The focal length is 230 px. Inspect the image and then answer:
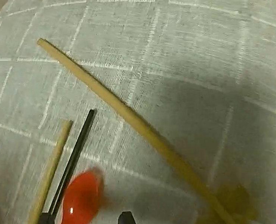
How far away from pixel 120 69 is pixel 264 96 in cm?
10.5

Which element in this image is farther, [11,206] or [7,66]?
[7,66]

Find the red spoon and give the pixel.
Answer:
[77, 213]

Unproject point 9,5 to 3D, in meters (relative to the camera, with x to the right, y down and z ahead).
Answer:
(-0.165, -0.160, 0.263)

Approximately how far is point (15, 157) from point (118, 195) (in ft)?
0.331

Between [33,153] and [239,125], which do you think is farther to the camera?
[33,153]

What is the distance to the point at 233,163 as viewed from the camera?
0.433 ft

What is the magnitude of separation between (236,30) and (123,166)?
13.2cm

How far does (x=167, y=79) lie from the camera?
16.0cm

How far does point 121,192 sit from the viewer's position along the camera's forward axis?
0.471 ft

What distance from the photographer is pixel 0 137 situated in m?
0.190

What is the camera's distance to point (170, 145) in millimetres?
146

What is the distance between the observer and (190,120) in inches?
5.81

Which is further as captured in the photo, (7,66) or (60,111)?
(7,66)

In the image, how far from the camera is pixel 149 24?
18.0 cm

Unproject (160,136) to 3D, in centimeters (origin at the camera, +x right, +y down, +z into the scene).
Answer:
(1.5, 1.6, 14.9)

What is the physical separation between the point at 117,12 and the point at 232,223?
18.6cm

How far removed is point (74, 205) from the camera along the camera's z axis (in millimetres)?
134
